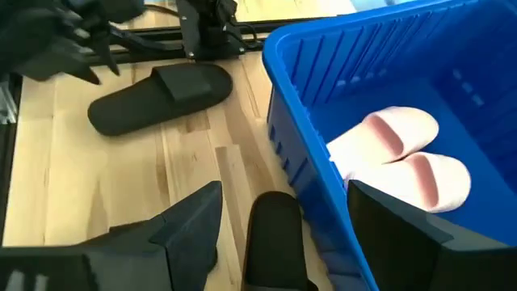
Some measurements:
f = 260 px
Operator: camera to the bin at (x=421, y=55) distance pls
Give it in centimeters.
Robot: 50.5 centimeters.
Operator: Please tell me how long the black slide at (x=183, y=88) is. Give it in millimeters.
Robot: 257 millimeters.
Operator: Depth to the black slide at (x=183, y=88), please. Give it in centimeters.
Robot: 46.5 centimeters.
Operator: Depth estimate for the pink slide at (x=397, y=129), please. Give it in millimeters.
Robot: 455 millimeters.
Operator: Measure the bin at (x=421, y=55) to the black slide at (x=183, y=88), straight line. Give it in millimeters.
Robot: 455 millimeters.
